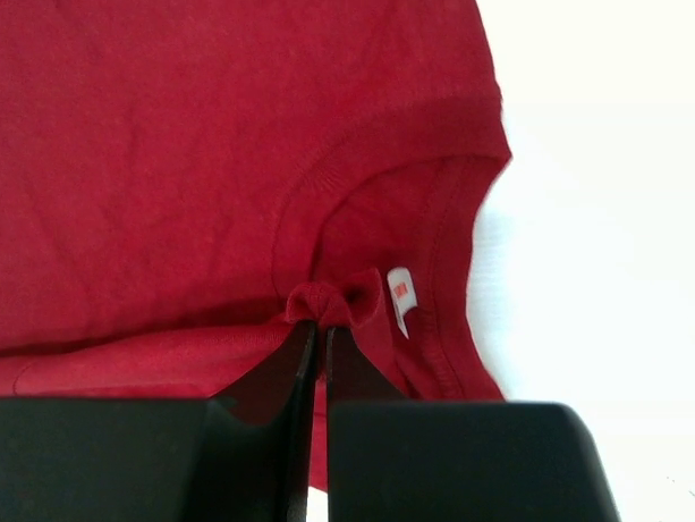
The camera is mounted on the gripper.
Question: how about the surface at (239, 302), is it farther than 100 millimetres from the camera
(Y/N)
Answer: Y

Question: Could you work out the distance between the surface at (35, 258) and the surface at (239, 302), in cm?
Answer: That's roughly 11.5 centimetres.

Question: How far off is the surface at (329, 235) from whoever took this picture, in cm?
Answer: Its depth is about 20.2 centimetres.

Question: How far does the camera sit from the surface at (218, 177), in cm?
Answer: Depth: 19.7 centimetres.

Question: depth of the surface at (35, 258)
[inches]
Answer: Roughly 9.2 inches.

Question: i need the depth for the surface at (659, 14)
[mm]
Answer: Around 144 millimetres.

